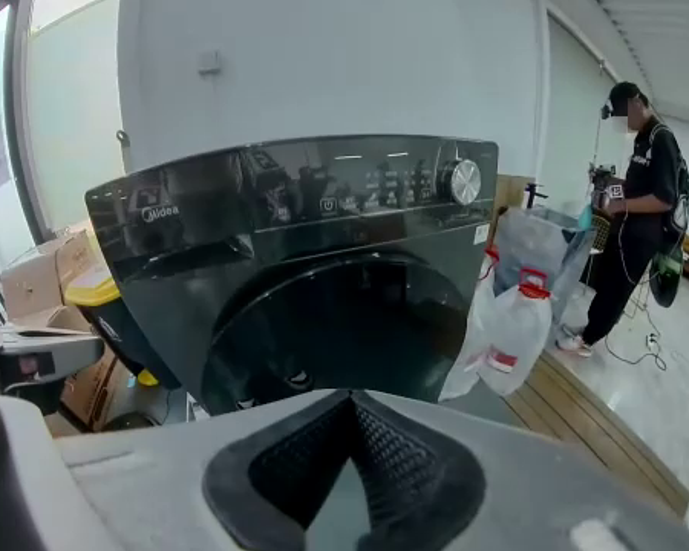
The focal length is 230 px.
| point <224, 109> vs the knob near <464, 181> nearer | the knob near <464, 181> |
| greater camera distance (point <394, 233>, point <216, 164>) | point <394, 233> |
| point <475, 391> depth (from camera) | 0.774 metres |
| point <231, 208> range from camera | 0.232 metres |
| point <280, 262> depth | 0.274 metres |
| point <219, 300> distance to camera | 0.275 metres |
